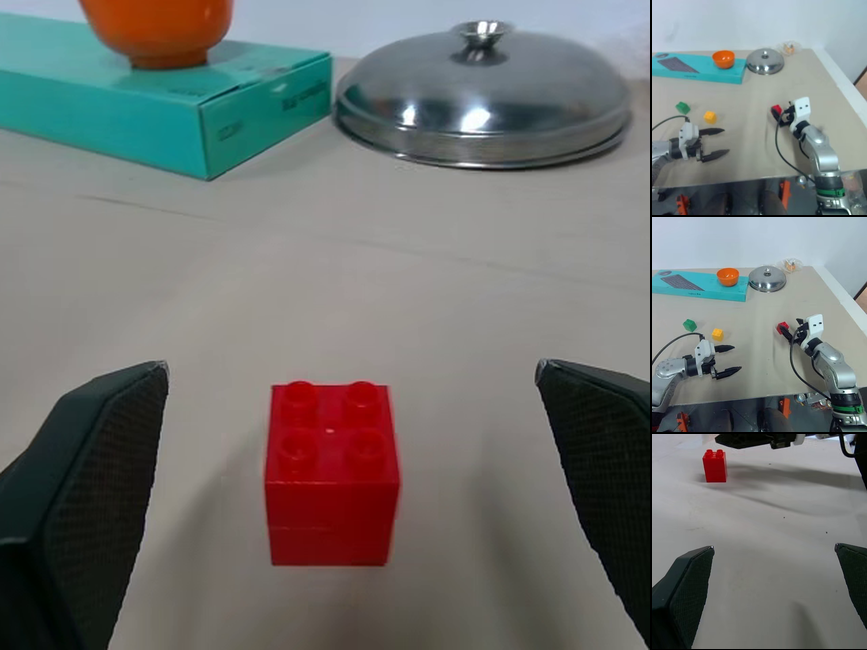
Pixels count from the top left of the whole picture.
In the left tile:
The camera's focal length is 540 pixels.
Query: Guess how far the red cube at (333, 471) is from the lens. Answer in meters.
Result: About 0.111 m
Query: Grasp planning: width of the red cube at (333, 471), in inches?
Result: About 1.1 in
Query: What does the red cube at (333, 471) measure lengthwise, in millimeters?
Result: About 42 mm
